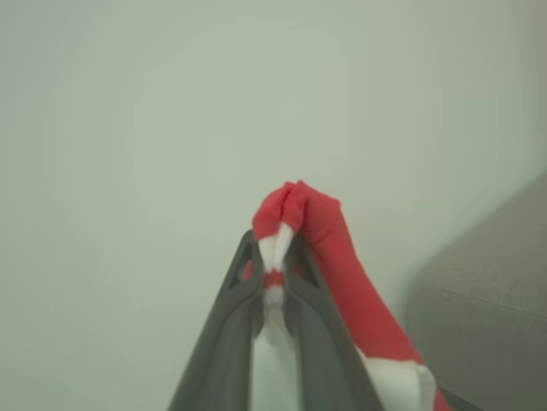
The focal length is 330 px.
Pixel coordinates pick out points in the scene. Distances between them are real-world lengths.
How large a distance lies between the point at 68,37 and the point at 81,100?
77mm

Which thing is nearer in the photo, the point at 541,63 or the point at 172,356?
the point at 172,356

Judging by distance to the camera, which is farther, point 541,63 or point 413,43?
point 541,63

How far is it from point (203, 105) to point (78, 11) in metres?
0.19

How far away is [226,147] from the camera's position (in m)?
0.51

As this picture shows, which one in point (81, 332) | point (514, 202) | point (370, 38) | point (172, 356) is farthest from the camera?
point (514, 202)

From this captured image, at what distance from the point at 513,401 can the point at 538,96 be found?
84.3 cm

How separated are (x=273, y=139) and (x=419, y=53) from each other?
400 millimetres

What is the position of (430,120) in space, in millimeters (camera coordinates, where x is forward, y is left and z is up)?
(715, -346, 186)

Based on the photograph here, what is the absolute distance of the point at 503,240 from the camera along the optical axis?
628 mm

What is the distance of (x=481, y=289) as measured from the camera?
0.55m

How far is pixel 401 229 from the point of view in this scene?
0.71 metres

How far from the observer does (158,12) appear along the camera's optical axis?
438 mm

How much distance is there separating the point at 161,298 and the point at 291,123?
34.2 cm

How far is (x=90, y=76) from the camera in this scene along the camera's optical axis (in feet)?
1.35

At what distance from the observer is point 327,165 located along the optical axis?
60.0cm

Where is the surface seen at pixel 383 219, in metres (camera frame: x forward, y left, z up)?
(0.679, -0.227, -0.029)

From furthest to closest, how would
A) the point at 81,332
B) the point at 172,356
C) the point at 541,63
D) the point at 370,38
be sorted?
1. the point at 541,63
2. the point at 370,38
3. the point at 172,356
4. the point at 81,332

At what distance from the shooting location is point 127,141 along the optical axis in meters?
0.44

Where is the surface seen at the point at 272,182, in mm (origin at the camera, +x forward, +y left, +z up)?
(550, 1, 38)

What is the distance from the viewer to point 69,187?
416mm

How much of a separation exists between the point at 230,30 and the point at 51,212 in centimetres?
35.4

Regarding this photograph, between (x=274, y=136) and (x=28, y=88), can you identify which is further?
(x=274, y=136)
